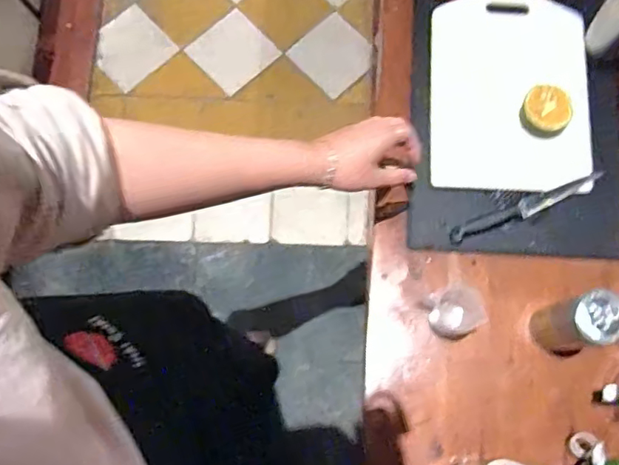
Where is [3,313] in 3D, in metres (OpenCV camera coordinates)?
(-0.133, 0.036, 0.250)

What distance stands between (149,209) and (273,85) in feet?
3.510

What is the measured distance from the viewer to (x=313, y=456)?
119.0 centimetres

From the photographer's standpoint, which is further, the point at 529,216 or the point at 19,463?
the point at 529,216

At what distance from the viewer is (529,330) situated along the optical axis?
63.3 centimetres

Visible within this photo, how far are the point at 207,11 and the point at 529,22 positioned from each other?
1.092 metres

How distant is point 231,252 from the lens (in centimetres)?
135.1

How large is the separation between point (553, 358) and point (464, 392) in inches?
4.69

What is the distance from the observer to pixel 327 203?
1338mm

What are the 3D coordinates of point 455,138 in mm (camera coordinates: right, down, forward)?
(197, -126, 704)

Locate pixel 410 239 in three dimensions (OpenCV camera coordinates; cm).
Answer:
(13.0, 0.9, 67.6)

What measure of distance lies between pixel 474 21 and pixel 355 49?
2.301 ft

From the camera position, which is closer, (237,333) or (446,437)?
(446,437)

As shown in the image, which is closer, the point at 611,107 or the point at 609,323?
the point at 609,323

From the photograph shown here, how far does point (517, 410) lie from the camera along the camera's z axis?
60.9 centimetres

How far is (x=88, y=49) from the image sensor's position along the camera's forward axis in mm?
1532

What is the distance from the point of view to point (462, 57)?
72.9 centimetres

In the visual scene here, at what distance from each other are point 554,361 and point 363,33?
103.1 centimetres

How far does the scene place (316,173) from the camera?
20.71 inches

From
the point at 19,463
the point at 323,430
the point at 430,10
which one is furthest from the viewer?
the point at 323,430

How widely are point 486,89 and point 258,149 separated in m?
0.392

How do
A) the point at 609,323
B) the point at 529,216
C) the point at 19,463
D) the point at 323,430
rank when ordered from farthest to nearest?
1. the point at 323,430
2. the point at 529,216
3. the point at 609,323
4. the point at 19,463

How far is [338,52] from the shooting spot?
1.422m
